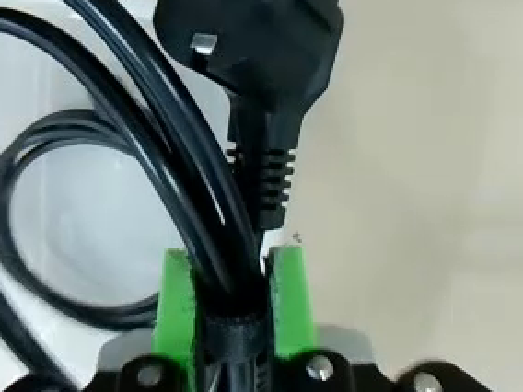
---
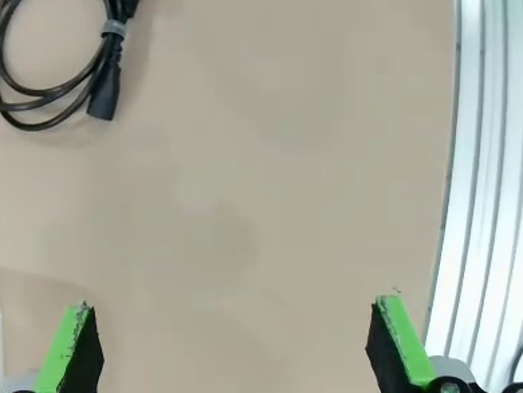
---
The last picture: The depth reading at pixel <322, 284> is 36.7 cm.
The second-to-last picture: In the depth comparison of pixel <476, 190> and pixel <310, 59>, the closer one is pixel <310, 59>.
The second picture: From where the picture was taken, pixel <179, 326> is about 37.4 cm away.
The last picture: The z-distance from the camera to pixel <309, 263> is 36.9 cm.
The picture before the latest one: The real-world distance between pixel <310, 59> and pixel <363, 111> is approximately 21.9 cm.
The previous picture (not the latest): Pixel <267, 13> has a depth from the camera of 13.0 cm.
